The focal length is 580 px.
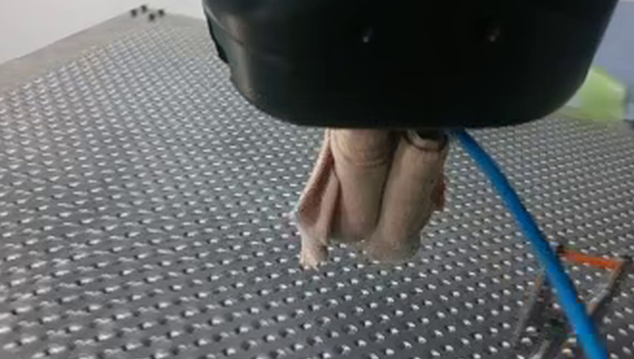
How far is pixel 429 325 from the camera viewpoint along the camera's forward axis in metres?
0.425

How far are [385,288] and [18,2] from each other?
4.895 ft

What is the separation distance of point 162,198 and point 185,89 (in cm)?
23.6

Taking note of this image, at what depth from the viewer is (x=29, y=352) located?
1.199ft

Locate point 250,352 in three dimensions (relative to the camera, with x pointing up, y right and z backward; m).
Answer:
(-0.113, -0.043, -0.385)

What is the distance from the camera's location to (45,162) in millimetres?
546

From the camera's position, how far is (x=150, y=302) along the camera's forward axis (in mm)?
413

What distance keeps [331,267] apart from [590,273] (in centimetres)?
23.2

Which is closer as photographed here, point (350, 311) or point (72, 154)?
point (350, 311)

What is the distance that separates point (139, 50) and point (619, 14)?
2.867 ft

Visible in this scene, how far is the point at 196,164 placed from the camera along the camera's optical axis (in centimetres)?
57.7

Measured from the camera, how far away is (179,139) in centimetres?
61.3

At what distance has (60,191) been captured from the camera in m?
0.511

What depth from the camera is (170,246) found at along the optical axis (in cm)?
46.5

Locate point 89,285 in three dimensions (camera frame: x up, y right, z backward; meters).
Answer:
(-0.075, -0.160, -0.421)

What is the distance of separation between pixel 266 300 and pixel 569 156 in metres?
0.456

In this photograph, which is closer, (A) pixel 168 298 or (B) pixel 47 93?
(A) pixel 168 298

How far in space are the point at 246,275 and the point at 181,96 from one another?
12.70 inches

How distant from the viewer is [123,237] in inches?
18.48

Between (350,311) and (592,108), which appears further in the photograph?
(592,108)

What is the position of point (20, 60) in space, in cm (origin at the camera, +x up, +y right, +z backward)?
(14.4, -35.8, -72.7)

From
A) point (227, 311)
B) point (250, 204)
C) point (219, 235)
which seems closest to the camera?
point (227, 311)

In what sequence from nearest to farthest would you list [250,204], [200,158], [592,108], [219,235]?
1. [219,235]
2. [250,204]
3. [200,158]
4. [592,108]
